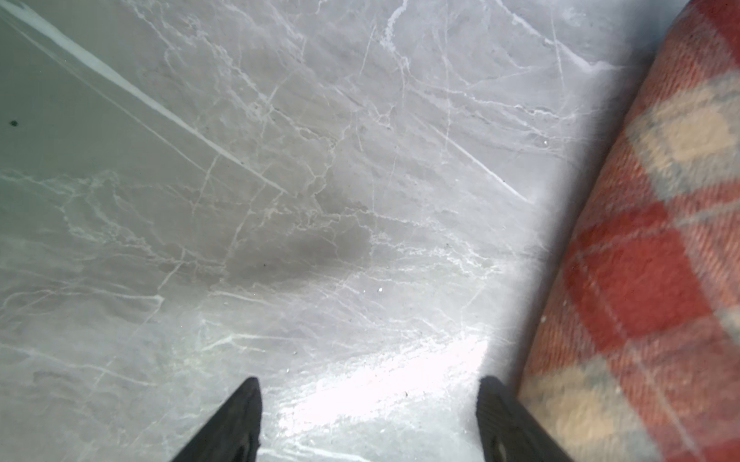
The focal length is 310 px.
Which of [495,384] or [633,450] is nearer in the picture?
[495,384]

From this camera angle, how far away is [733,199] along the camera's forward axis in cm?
13.7

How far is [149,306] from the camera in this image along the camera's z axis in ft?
0.457

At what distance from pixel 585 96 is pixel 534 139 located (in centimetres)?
3.8

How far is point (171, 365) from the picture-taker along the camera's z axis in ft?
0.469

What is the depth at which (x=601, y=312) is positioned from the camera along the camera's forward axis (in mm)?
148

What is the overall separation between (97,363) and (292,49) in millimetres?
156

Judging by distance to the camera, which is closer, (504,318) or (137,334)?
(137,334)

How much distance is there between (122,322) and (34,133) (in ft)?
0.266

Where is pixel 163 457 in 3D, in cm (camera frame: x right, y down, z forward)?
(-9.4, 9.6, 14.6)

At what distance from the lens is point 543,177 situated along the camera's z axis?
0.166m

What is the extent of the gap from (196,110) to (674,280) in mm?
228

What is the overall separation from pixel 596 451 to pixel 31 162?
0.890 ft

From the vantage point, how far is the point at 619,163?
15.7cm

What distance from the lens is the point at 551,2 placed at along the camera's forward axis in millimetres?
159

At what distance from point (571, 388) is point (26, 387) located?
0.790ft

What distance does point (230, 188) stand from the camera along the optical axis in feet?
0.461

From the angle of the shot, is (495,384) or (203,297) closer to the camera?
(495,384)

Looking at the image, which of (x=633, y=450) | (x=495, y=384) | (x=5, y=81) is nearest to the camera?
(x=495, y=384)

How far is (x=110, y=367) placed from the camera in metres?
0.139

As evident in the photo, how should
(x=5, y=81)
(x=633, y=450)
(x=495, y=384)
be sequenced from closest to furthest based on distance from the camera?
1. (x=495, y=384)
2. (x=5, y=81)
3. (x=633, y=450)

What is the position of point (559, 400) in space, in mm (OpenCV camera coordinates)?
(90, 75, 150)

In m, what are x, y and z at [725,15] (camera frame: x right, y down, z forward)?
(0.166, -0.094, 0.140)
